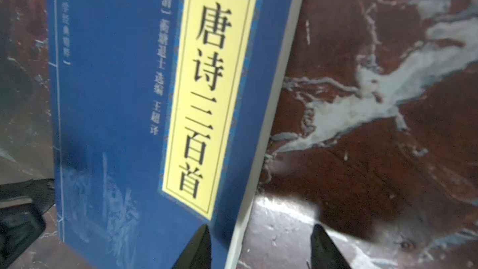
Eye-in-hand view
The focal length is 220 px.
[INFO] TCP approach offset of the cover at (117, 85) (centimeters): 4.0
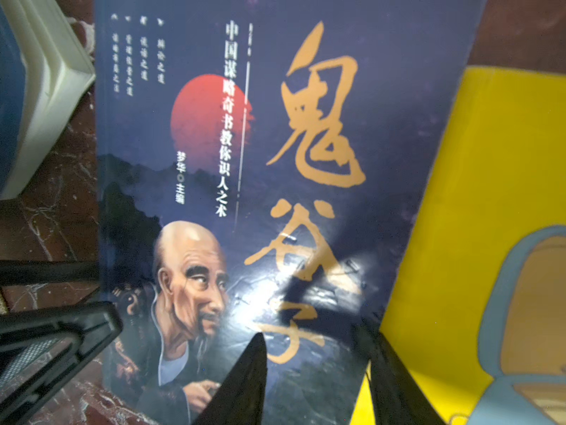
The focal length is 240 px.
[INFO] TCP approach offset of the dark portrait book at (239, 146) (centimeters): 2.8
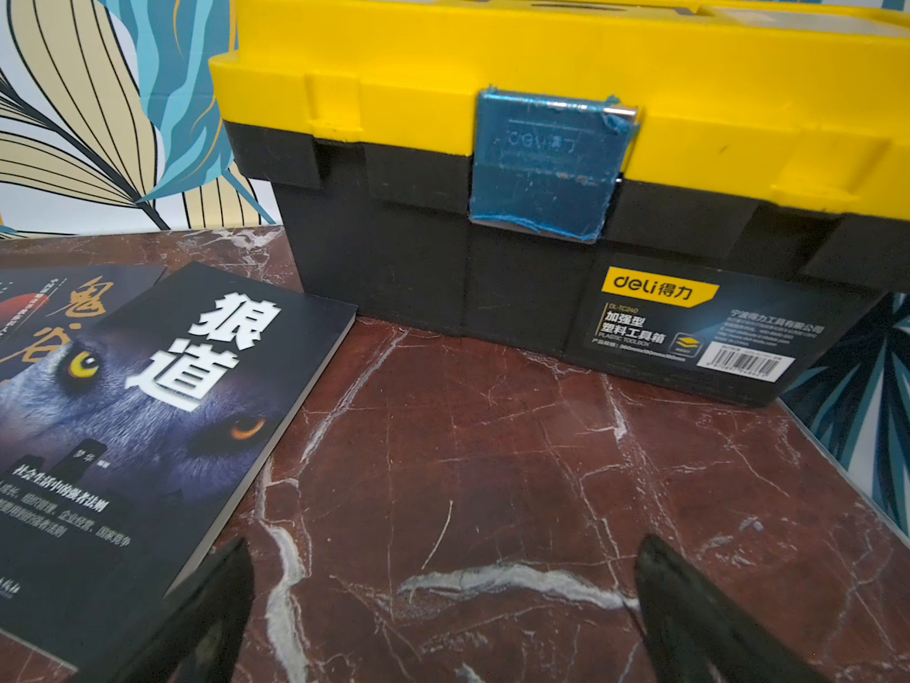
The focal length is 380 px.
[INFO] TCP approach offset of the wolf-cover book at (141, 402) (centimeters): 11.4
